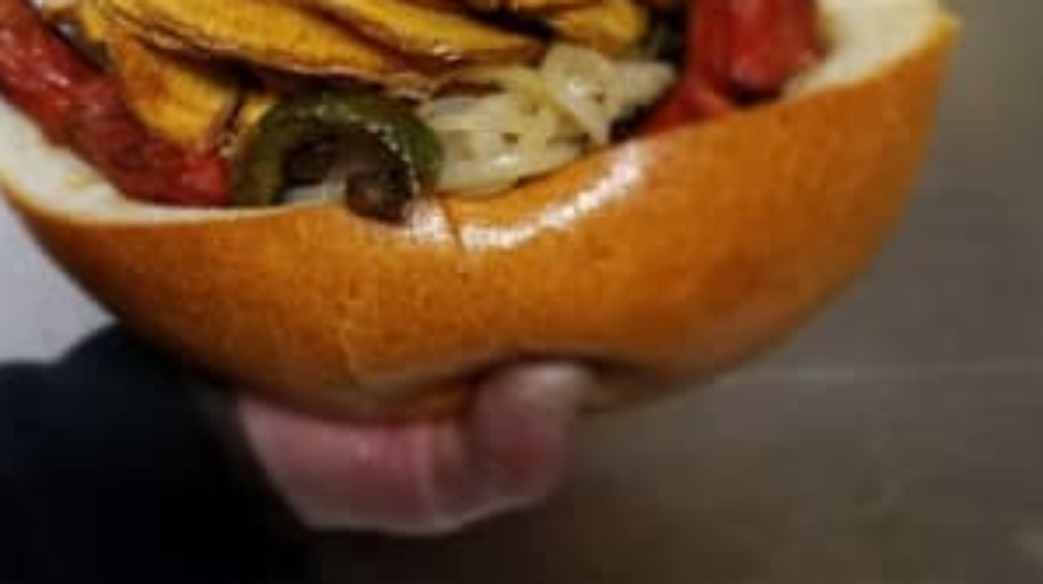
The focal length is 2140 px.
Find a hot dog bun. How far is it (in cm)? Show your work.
Pixel: (523, 250)
Edges: (96, 298), (908, 180)
Span in pixels = sqrt((908 - 96)^2 + (298 - 180)^2) = 821 px
Real span ≈ 15.2 cm
Distance = focal length * real span / span in pixels = 2140 * 15.2 / 821 = 39.6 cm
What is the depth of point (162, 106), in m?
0.40
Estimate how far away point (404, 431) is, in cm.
46.4
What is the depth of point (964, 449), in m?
0.50
